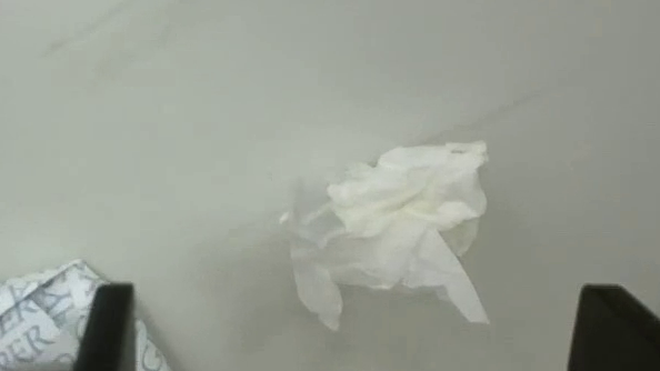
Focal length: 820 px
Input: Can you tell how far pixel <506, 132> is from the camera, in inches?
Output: Approximately 13.1in.
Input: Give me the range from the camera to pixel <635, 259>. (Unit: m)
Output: It's about 0.373m away.
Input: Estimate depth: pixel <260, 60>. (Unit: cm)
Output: Around 30.7cm.
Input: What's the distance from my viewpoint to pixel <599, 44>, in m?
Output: Depth: 0.315m.
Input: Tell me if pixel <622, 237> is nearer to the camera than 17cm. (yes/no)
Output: no
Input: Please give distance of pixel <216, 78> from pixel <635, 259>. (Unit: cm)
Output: That's roughly 19.7cm.
